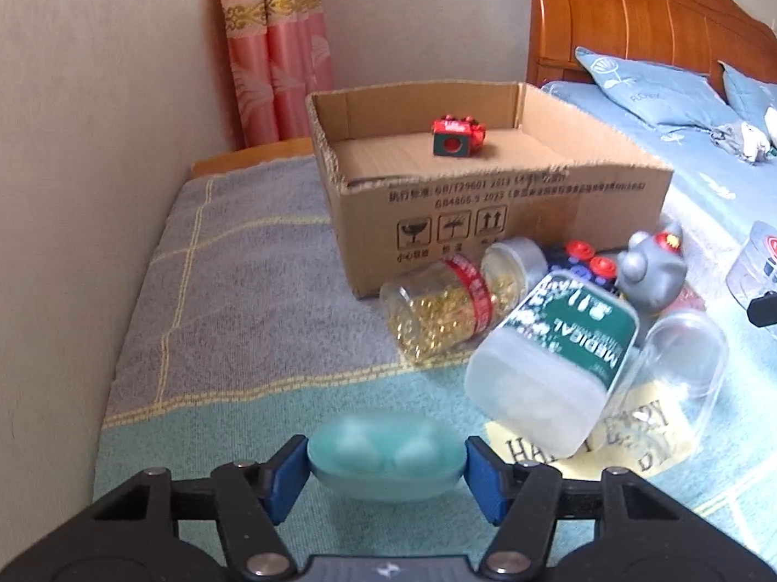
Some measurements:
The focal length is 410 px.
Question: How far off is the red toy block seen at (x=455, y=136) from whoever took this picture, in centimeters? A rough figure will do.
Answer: 34 cm

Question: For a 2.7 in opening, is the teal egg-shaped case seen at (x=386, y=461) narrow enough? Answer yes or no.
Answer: Yes

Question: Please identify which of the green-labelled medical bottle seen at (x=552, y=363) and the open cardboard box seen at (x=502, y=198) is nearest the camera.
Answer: The green-labelled medical bottle

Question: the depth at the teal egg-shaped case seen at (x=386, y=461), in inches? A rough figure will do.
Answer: 5 in

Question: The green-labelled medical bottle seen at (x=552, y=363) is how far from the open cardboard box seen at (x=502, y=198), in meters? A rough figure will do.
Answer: 0.11 m

